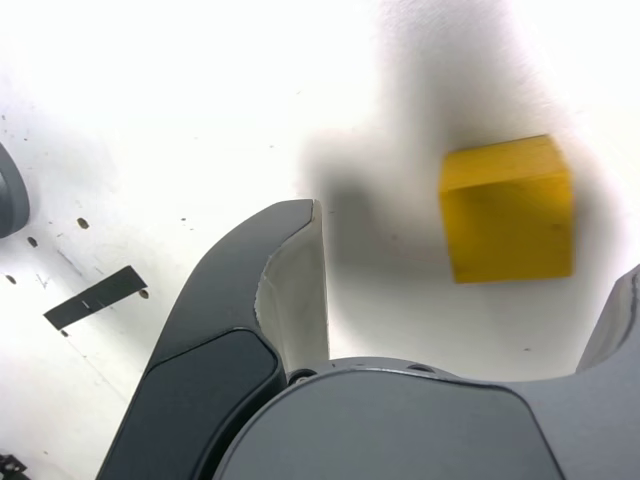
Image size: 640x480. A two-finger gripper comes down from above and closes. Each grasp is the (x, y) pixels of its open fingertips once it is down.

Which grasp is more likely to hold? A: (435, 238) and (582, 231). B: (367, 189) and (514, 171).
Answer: A

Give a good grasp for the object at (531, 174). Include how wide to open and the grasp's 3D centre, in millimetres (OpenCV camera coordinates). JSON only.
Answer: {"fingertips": [[423, 209], [593, 187]], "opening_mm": 63, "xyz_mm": [75, -17, 158]}

